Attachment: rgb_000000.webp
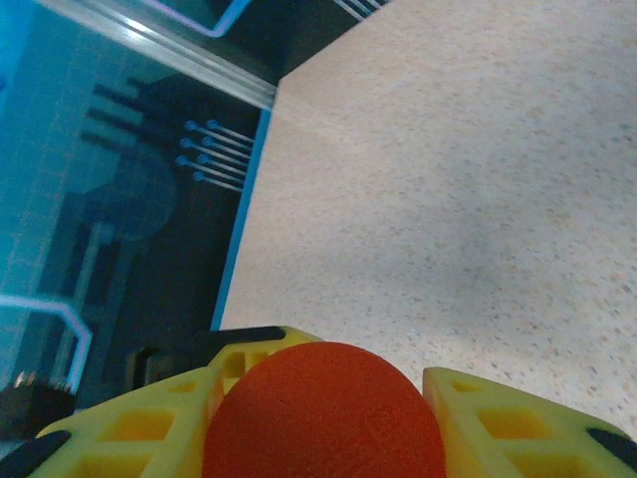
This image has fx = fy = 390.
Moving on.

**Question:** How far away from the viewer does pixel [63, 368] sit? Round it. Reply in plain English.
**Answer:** It's about 65 cm away.

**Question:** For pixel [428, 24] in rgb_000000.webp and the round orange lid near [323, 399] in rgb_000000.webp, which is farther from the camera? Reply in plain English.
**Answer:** Pixel [428, 24] in rgb_000000.webp is the farther one.

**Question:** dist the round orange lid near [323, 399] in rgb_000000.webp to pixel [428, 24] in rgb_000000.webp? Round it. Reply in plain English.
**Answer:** Around 48 cm.

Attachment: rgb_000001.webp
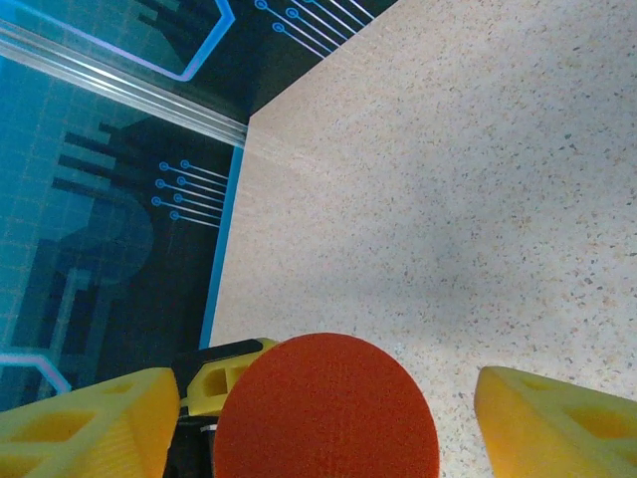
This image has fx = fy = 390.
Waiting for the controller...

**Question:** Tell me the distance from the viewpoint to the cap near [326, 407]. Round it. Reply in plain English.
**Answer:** The depth is 9 cm.

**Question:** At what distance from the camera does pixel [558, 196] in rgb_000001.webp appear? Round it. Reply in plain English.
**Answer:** I'd say 27 cm.

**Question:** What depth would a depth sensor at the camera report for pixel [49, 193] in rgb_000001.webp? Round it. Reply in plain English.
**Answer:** That's 66 cm.

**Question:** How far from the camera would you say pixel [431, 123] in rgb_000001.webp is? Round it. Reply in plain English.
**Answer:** Somewhere near 39 cm.

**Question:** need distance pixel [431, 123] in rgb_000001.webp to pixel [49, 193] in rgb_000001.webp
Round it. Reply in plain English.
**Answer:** ~63 cm

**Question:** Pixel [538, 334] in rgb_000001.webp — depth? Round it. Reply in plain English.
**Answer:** Looks like 26 cm.

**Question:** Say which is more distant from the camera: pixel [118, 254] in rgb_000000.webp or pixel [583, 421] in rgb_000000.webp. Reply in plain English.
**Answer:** Looks like pixel [118, 254] in rgb_000000.webp.

